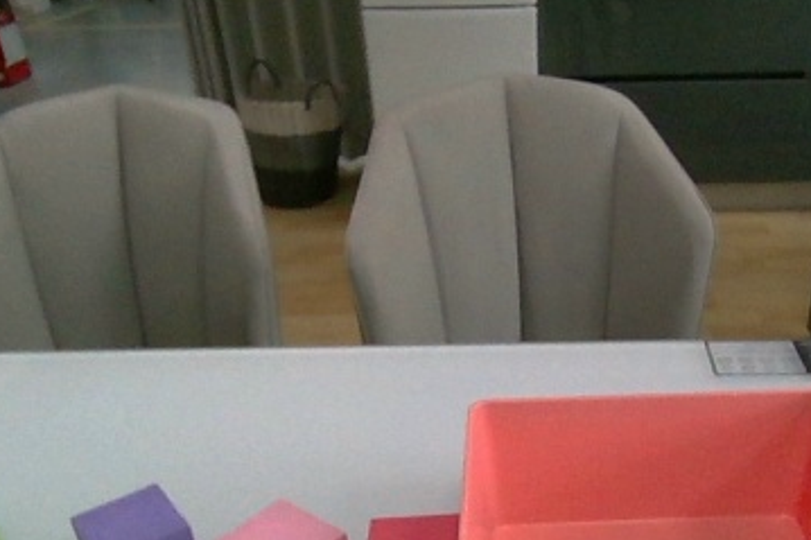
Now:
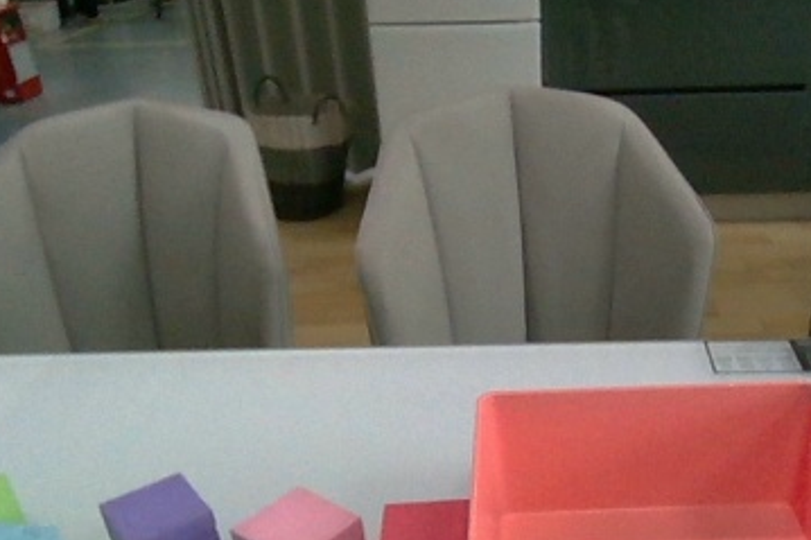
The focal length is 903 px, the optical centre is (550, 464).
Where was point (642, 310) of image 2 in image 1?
[640, 306]
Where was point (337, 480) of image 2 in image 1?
[323, 488]
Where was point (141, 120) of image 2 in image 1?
[124, 109]
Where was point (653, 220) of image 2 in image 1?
[652, 213]
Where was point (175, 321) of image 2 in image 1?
[160, 316]
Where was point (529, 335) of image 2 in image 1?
[524, 334]
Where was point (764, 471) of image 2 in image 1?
[768, 482]
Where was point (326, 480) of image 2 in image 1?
[312, 488]
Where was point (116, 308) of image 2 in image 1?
[99, 302]
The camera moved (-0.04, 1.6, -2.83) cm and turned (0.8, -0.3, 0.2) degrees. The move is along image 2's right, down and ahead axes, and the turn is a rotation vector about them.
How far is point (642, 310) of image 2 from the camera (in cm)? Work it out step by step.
Same point in image 1: (640, 306)
Lens distortion: small
Without the rotation = (640, 306) rotated by (-0.8, 0.3, -0.2) degrees = (644, 319)
Disparity in y = 319 − 310 = 9 px, too small to triangulate
Depth by eye ≈ 122.6 cm
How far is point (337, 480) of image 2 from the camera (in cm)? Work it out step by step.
Same point in image 1: (323, 488)
Lens distortion: small
Without the rotation = (323, 488) rotated by (-0.8, 0.3, -0.2) degrees = (328, 501)
Disparity in y = 501 − 480 = 21 px
Pixels from centre = 501 − 464 = 37 px
Depth = (focal length × move down − pixels from centre × move ahead) / disparity = (903 × 1.6 − 37 × (-2.83)) / 21 = (1444.8 − (-104.71)) / 21 = 1549.51 / 21 = 73.8 cm
